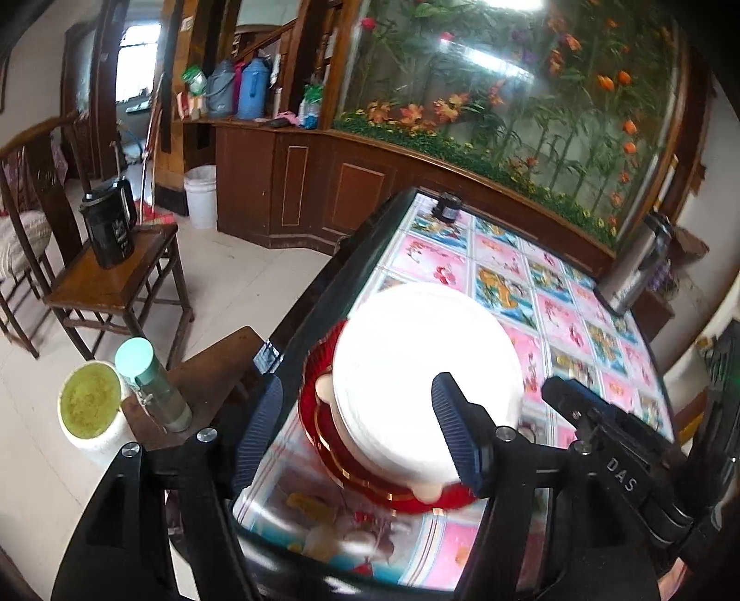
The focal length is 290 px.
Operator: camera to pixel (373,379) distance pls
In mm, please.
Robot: 184 millimetres
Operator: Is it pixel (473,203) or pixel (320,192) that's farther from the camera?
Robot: pixel (320,192)
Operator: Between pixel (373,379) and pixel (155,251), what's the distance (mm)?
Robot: 872 millimetres
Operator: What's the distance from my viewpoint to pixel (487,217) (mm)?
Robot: 703 millimetres
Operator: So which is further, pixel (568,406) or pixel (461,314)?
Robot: pixel (461,314)
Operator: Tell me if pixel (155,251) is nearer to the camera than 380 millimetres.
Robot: nope
